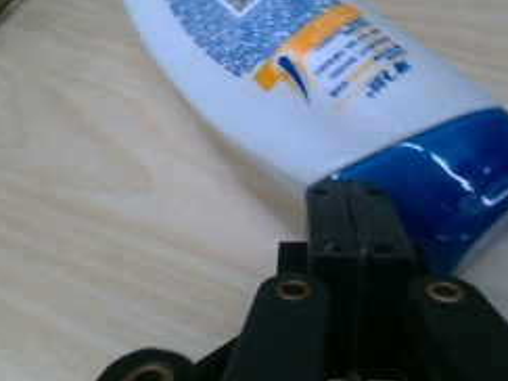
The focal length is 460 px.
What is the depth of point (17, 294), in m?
0.14
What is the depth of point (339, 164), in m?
0.11
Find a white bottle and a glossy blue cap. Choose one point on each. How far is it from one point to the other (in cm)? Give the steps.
White bottle: pixel (337, 103), depth ~ 12.2 cm
Glossy blue cap: pixel (467, 174), depth ~ 11.0 cm
Gap in the image plane ~ 3.6 cm
Depth gap = 12.2 - 11.0 = 1.2 cm
Distance = sqrt(gap in the image plane**2 + depth gap**2) = sqrt(3.6**2 + 1.2**2) = 3.8 cm
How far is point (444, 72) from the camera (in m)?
0.12
